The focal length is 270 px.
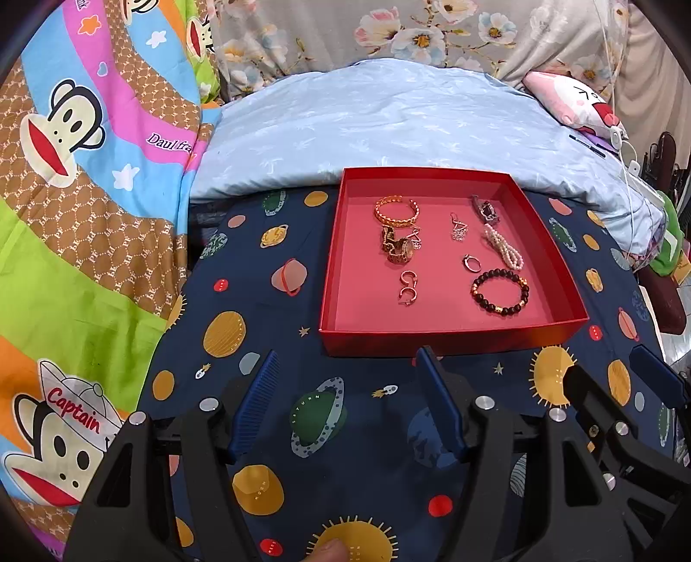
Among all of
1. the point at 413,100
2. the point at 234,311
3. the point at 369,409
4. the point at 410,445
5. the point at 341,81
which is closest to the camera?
the point at 410,445

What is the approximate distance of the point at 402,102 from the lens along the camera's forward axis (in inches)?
21.95

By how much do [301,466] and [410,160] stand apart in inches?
15.83

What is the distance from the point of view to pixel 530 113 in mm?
591

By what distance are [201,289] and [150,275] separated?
11.8cm

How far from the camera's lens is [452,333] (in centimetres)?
18.2

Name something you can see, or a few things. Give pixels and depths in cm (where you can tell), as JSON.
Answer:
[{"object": "dark clip", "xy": [486, 209], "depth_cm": 31.6}, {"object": "gold bangle", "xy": [396, 211]}, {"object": "shallow red box", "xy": [449, 340], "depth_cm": 18.9}, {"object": "silver earring", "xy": [459, 227], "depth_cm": 31.6}, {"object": "monkey-print blanket", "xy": [78, 195]}, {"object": "light blue quilt", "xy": [389, 126], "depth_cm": 45.4}]

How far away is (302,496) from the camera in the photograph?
0.514ft

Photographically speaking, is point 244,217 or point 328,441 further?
point 244,217

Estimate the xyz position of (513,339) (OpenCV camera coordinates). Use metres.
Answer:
(0.141, 0.049, 0.188)

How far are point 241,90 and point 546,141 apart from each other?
1.131 metres

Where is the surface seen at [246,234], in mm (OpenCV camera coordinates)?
(-140, -65, 353)

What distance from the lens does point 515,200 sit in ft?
0.981

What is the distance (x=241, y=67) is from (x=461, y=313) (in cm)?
118.9

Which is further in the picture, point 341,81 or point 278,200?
point 341,81

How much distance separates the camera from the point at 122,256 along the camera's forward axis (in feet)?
0.945

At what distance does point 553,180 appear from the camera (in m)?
0.333

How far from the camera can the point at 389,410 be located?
7.75 inches
